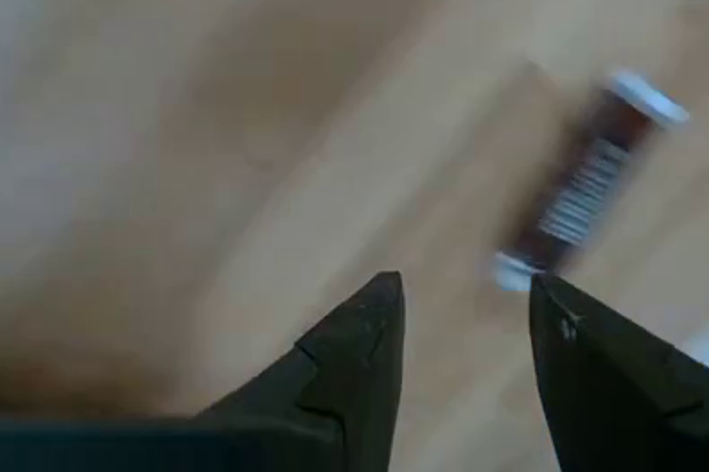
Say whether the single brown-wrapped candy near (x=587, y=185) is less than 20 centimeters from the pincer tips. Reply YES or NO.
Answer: YES
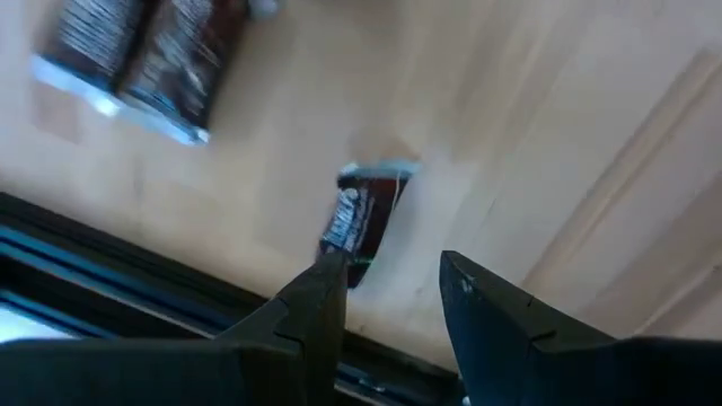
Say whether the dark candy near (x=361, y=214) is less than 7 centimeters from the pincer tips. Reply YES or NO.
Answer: YES
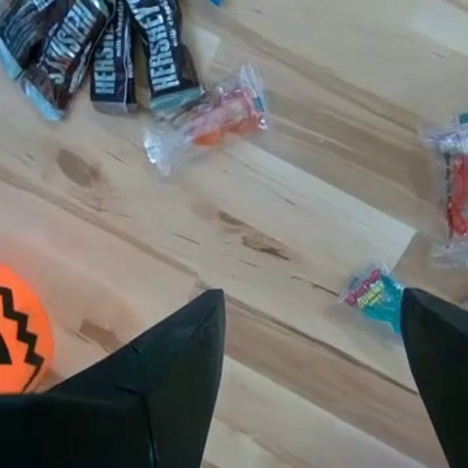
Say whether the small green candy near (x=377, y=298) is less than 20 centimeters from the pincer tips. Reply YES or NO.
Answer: YES
